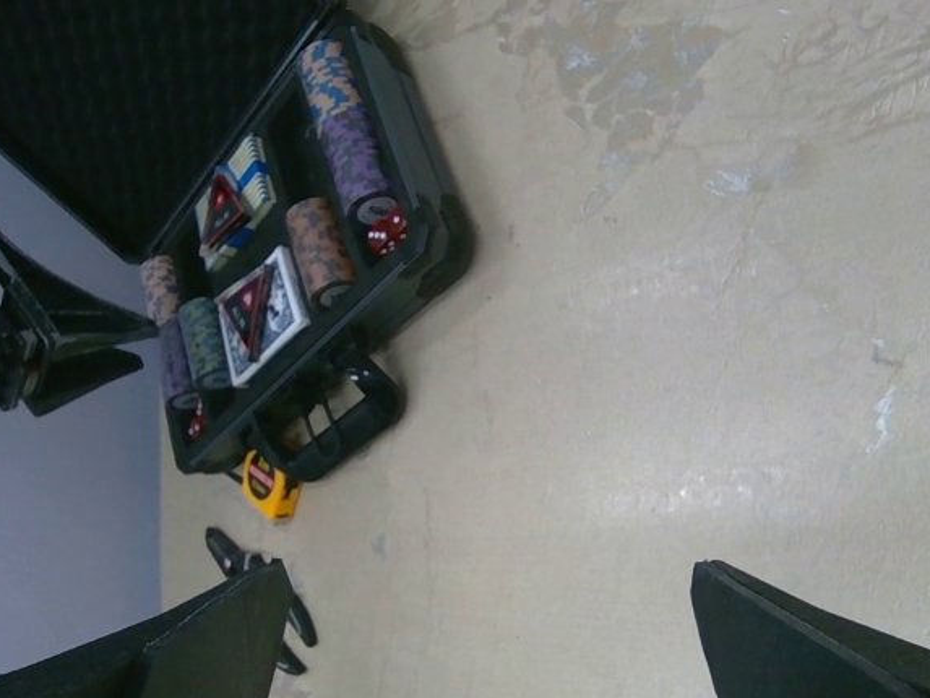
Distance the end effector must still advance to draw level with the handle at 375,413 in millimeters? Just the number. 266
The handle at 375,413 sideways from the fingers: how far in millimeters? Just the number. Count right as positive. -79
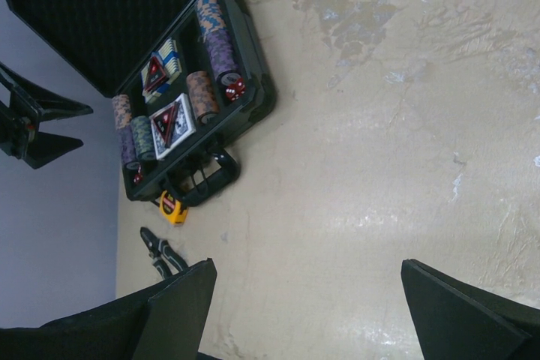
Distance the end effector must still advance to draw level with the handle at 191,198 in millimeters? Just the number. 282
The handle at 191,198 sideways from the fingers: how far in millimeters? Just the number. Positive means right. -185
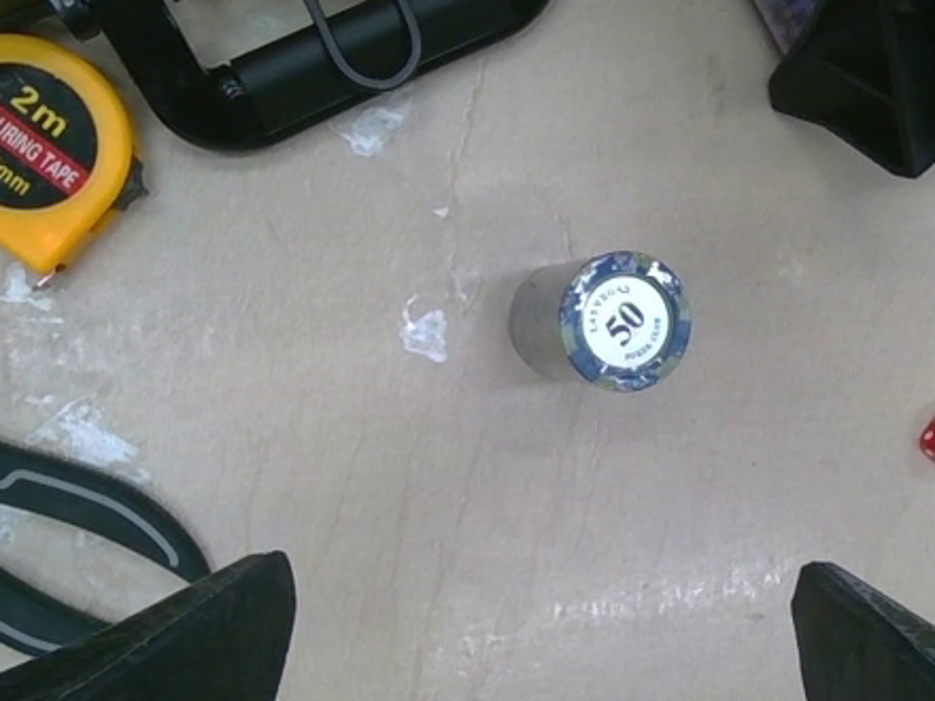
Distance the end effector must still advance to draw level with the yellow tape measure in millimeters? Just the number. 149
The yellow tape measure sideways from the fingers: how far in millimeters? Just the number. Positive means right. -153
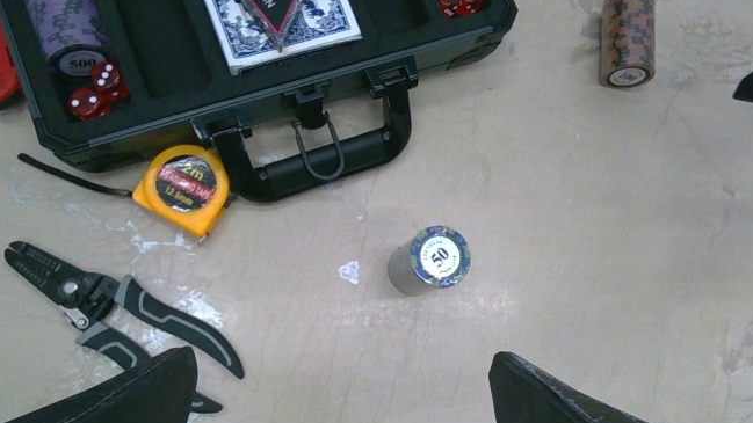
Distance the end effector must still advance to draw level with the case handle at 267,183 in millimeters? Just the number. 200
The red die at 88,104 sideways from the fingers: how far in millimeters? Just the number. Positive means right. -167
